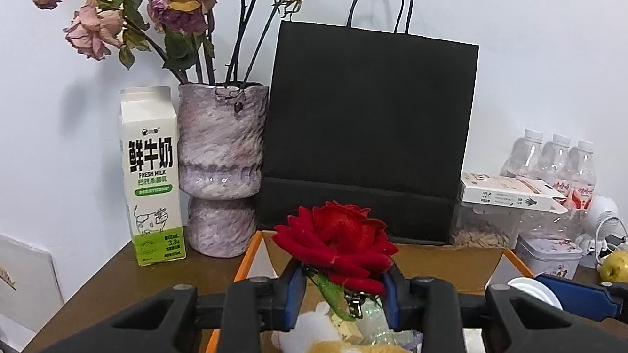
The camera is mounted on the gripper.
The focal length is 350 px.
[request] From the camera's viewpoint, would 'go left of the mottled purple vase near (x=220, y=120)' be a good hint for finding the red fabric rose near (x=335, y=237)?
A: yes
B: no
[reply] B
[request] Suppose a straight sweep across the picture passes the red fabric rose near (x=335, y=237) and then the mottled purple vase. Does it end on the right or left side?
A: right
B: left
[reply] B
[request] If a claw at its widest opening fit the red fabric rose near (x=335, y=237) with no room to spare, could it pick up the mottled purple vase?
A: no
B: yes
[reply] A
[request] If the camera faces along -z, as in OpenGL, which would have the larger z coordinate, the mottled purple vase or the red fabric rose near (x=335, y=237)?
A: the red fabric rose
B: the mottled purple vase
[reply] A
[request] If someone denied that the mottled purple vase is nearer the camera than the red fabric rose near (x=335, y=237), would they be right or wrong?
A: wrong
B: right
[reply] B
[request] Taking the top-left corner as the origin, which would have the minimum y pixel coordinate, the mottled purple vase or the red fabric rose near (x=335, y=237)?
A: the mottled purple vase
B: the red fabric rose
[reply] A
